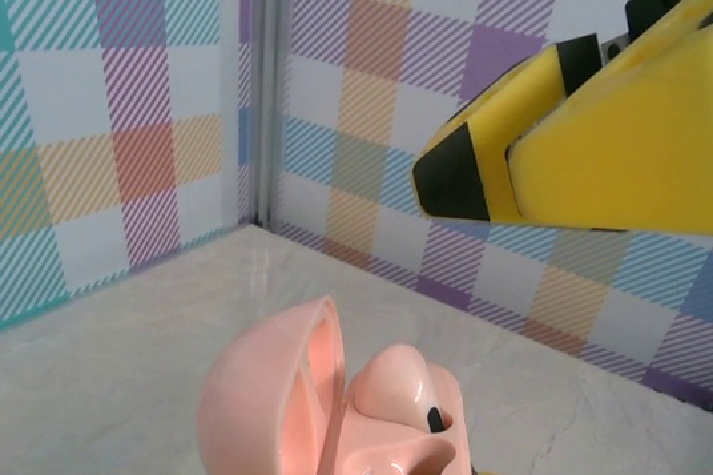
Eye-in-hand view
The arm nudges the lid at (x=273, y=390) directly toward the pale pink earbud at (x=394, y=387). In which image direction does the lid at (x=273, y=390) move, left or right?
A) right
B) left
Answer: A
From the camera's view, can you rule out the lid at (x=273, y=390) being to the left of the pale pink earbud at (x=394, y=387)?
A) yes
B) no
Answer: B
